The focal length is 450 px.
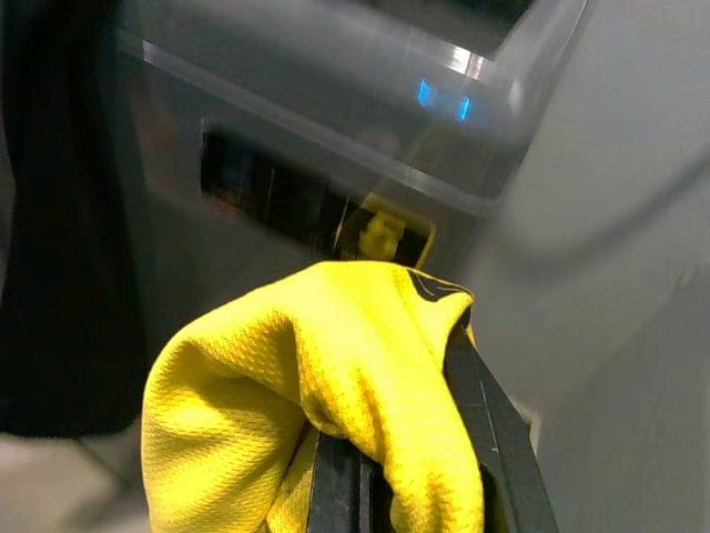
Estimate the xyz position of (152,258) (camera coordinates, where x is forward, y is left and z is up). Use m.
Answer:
(0.328, 0.148, 0.001)

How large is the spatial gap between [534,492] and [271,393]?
52mm

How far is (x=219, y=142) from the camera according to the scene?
24.4 centimetres

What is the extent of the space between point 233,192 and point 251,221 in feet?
0.063

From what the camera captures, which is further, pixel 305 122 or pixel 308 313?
pixel 305 122

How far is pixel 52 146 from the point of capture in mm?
268

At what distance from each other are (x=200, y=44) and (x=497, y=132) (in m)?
0.151

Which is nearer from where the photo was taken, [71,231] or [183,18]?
[183,18]

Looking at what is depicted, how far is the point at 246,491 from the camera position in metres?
0.099

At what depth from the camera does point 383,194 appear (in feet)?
0.714

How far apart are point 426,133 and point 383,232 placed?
5.4 centimetres

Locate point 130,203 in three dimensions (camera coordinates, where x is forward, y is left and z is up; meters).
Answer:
(0.306, 0.154, 0.038)

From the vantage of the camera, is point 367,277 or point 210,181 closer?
point 367,277

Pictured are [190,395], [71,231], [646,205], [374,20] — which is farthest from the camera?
[646,205]

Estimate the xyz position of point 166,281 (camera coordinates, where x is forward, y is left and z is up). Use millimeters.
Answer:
(335, 141, -16)

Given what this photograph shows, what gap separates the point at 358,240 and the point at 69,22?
0.189 meters

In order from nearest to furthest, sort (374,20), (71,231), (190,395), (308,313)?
(308,313) < (190,395) < (374,20) < (71,231)

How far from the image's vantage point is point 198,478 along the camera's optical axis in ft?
0.323

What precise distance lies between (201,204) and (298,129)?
0.299 feet

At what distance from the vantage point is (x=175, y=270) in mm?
322

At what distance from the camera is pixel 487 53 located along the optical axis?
200 mm

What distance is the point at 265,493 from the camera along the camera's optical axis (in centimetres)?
10.2

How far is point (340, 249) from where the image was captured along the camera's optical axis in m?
0.244
